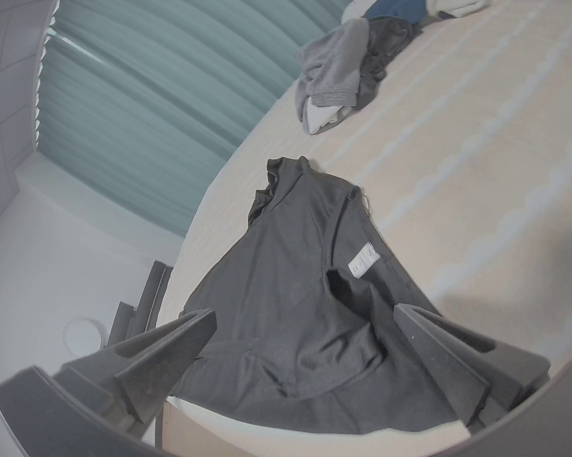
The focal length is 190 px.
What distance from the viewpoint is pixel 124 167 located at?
1758 mm

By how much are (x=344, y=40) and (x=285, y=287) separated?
0.407 metres

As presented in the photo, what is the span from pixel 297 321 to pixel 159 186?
2390 millimetres

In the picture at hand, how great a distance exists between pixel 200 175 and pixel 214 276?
67.89 inches

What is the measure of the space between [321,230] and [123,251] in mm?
2804

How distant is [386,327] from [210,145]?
1.897m

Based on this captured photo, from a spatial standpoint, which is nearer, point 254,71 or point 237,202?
point 237,202

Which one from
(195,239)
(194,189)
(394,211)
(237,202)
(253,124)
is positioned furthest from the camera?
(194,189)

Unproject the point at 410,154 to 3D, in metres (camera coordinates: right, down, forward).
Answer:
(0.132, -0.078, 0.175)

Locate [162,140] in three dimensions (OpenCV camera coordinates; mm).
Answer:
(-1182, -813, 1577)

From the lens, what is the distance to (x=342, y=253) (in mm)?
200

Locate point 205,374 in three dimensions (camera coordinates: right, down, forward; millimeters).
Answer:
(-149, 267, 301)

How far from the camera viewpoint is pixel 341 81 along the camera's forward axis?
0.262m

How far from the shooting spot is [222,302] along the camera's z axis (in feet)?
1.230

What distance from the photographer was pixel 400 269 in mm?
141

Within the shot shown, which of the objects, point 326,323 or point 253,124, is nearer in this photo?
point 326,323

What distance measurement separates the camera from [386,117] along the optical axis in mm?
228

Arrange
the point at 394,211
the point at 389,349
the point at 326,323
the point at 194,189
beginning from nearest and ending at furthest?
the point at 389,349 < the point at 326,323 < the point at 394,211 < the point at 194,189

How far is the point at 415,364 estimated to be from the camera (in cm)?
9.7

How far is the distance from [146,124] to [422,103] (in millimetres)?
2094

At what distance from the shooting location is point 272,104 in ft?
4.506

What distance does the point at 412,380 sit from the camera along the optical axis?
0.093 m
